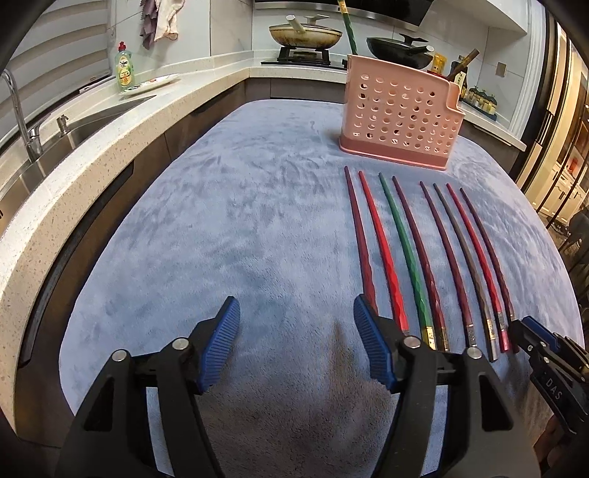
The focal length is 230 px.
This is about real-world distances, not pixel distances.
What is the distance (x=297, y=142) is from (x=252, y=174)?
0.11m

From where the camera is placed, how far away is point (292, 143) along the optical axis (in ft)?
1.05

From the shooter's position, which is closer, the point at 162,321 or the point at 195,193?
the point at 162,321

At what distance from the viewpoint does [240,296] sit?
0.16 metres

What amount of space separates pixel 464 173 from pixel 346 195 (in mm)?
261

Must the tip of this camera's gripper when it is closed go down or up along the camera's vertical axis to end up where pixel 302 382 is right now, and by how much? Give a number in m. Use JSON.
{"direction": "down", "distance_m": 0.055}

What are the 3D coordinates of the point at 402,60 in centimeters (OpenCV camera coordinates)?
(46.6, -77.3, 66.9)

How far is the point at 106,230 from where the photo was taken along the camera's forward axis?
0.21 meters

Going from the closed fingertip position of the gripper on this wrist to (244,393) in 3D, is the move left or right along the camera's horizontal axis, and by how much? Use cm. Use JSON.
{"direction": "left", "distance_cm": 3.1}

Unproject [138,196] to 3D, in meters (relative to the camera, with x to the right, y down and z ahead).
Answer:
(-0.235, -0.063, 0.276)

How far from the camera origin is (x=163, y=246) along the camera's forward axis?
184 mm

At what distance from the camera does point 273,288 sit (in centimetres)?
16.4

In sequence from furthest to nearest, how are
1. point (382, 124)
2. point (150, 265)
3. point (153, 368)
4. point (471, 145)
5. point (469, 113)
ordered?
1. point (469, 113)
2. point (471, 145)
3. point (382, 124)
4. point (150, 265)
5. point (153, 368)

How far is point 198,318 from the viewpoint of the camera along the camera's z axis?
0.473 feet

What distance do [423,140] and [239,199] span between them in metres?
0.27

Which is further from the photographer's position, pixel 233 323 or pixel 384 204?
pixel 384 204

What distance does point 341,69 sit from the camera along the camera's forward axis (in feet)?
2.23

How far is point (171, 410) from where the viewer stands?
4.2 cm

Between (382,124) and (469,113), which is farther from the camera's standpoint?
(469,113)

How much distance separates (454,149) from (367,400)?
51.0 centimetres

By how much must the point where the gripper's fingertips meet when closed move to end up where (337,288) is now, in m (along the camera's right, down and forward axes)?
(0.032, 0.002, 0.036)

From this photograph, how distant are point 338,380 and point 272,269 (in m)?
0.10

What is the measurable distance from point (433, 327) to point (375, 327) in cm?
9.5

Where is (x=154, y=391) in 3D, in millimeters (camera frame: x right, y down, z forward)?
(-95, 103, 104)

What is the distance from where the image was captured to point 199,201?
0.741 ft

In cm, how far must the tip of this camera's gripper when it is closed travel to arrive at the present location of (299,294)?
3.1

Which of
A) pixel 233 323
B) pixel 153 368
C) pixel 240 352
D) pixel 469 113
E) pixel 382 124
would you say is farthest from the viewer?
pixel 469 113
